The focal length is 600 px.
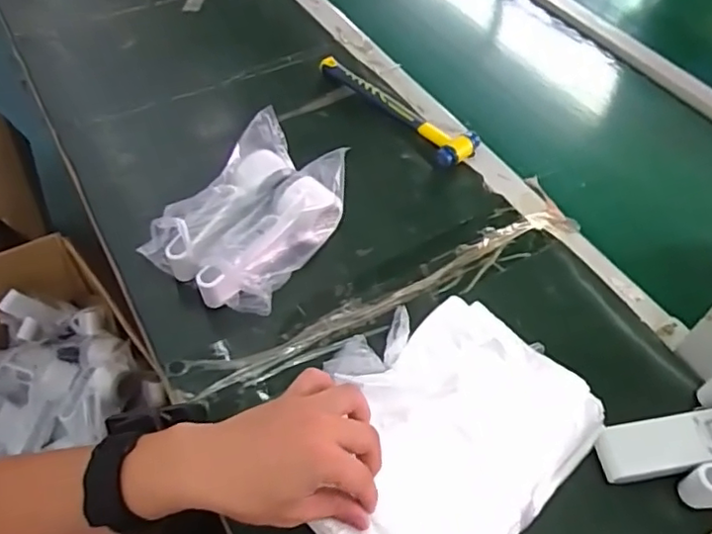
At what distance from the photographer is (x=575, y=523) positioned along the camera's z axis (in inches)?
18.36

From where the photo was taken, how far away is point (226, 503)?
1.183 feet

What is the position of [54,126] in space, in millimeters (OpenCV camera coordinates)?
(-374, -175, 728)

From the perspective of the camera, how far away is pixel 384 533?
409mm

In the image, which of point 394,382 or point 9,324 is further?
point 9,324

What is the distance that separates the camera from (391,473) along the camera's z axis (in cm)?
42.9

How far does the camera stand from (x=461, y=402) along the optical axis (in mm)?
452

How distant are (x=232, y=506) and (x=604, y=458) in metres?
0.295

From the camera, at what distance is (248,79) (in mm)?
788

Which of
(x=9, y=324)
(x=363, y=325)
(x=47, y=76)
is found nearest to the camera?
(x=363, y=325)

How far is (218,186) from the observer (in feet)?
1.934

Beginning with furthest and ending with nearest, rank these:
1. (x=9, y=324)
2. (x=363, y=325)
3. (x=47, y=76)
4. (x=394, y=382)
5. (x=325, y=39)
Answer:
(x=9, y=324), (x=325, y=39), (x=47, y=76), (x=363, y=325), (x=394, y=382)

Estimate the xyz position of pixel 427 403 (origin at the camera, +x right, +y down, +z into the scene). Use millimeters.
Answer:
(54, 102, 448)

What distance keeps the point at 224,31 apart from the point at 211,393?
581 millimetres

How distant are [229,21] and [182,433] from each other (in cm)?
69.5

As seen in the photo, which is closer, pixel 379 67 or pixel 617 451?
pixel 617 451

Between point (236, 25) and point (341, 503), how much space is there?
2.377ft

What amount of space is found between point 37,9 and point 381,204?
639mm

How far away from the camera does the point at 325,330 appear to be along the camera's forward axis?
1.823 ft

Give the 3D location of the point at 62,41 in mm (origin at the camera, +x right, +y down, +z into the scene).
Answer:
(-409, -316, 818)

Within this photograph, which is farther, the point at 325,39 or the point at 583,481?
the point at 325,39

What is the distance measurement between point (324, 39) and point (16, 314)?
0.696 m

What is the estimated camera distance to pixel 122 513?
36.0 cm
